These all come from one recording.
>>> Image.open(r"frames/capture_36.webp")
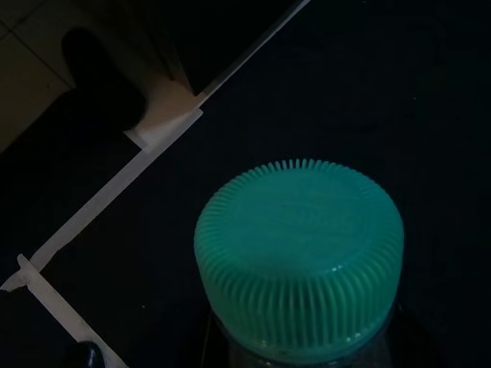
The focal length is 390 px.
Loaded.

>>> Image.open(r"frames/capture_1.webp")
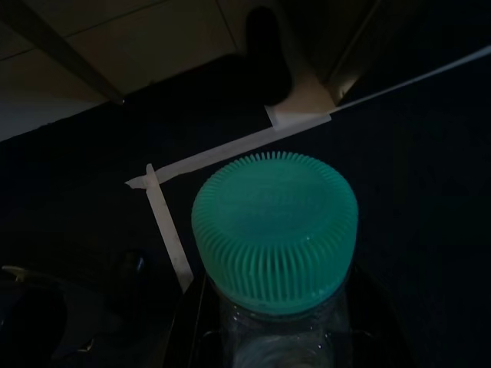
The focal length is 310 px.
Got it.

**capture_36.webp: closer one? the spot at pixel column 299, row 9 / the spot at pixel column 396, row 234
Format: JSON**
{"result": "spot at pixel column 396, row 234"}

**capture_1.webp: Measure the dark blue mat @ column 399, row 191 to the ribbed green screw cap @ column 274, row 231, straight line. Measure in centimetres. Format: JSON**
{"result_cm": 60.8}

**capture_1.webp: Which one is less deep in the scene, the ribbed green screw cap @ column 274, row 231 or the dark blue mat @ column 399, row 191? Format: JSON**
{"result": "ribbed green screw cap"}

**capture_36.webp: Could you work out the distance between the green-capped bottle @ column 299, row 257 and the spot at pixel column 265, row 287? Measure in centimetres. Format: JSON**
{"result_cm": 0.7}

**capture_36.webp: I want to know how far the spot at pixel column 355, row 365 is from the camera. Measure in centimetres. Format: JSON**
{"result_cm": 6.8}

